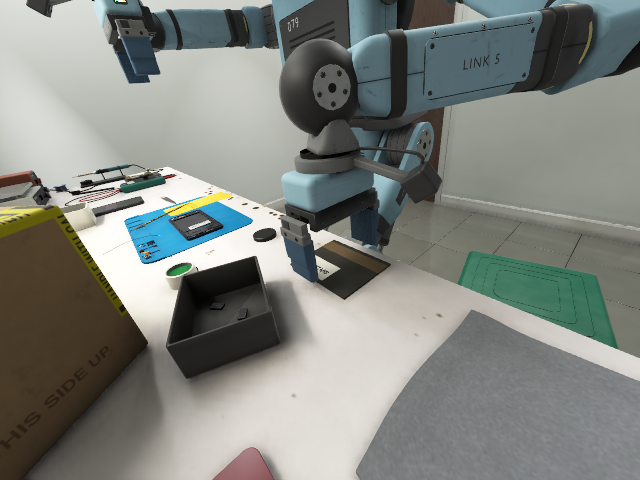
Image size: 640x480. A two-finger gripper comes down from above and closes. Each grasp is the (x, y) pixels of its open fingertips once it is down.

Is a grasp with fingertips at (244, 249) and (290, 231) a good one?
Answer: No

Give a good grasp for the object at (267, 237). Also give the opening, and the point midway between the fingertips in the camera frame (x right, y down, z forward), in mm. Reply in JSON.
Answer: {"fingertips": [[247, 240], [282, 232]], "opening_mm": 60, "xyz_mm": [-94, -6, 429]}

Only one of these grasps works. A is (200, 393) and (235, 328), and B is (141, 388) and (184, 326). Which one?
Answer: A

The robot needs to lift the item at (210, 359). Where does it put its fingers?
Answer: [[250, 314], [287, 297]]

